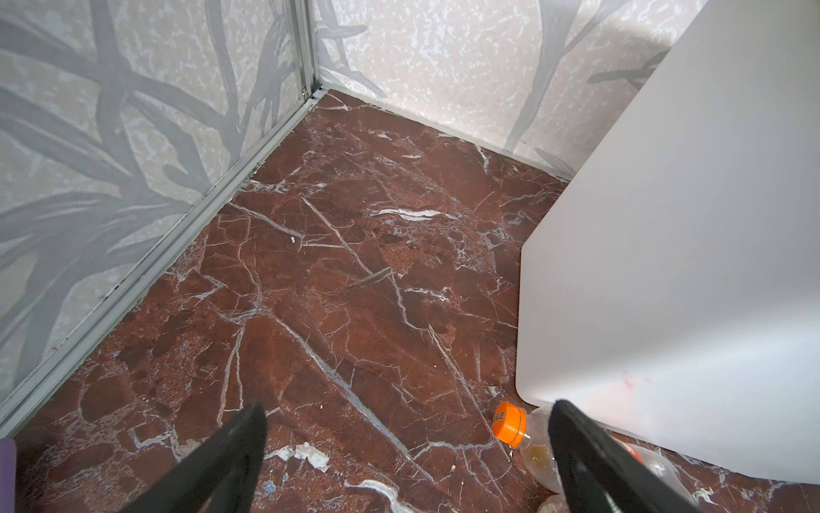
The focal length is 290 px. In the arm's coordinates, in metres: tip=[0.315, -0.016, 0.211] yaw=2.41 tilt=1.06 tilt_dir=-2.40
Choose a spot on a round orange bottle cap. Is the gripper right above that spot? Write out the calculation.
Round orange bottle cap: at (511, 415)
Going straight down, the gripper lands at: (367, 445)
Offset right in the image ≈ 0.121 m
Offset up in the image ≈ 0.020 m
Image right, in the arm's axes = (cos(yaw), sin(yaw)) = (cos(2.41), sin(2.41)) = (-0.744, 0.668)
Image up, in the arm's axes = (-sin(yaw), cos(yaw)) = (-0.668, -0.744)
Move = offset right × image right + offset up × image up = 0.121 × (-0.744, 0.668) + 0.020 × (-0.668, -0.744) = (-0.103, 0.066) m
New position = tip + move = (0.315, -0.016) + (-0.103, 0.066) = (0.212, 0.050) m
Length of the move = √((-0.103)² + 0.066²) = 0.122 m
Lined up (within 0.02 m)? 0.122 ≥ 0.02, so no
